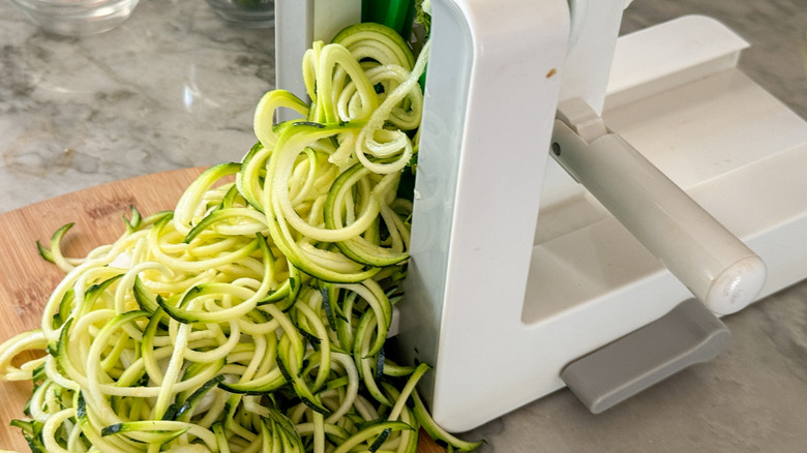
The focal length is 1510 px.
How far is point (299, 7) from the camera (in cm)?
59.8
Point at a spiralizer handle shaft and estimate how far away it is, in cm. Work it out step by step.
Pixel: (662, 216)
Edge pixels: (555, 123), (753, 299)
Span in pixels = sqrt((753 - 555)^2 + (299 - 123)^2) = 265 px
Actual span: about 9.0 cm
Distance from the camera = focal length * actual span / span in pixels = 1510 * 9.0 / 265 = 51.3 cm
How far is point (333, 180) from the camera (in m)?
0.579
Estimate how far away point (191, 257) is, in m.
0.588
